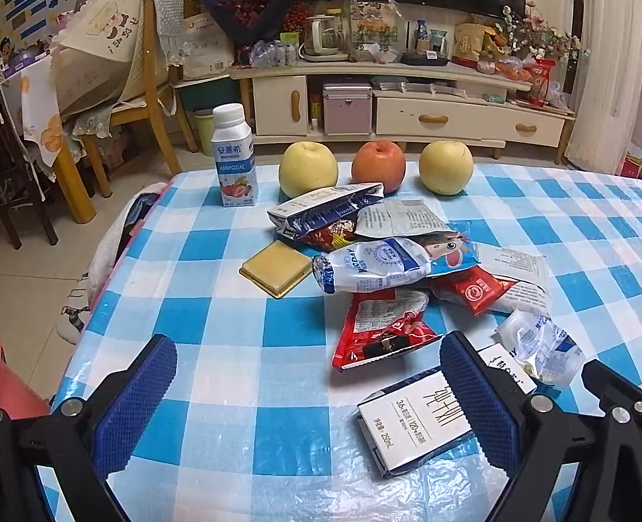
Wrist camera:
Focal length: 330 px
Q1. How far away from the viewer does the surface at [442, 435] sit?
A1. Approx. 178 mm.

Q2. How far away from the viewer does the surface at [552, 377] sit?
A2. Approx. 211 mm.

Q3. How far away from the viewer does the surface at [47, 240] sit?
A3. Approx. 1124 mm.

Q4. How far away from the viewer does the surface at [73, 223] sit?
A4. Approx. 1199 mm.

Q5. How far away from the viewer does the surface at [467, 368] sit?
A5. Approx. 90 mm.

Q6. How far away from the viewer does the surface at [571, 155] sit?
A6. Approx. 1373 mm.

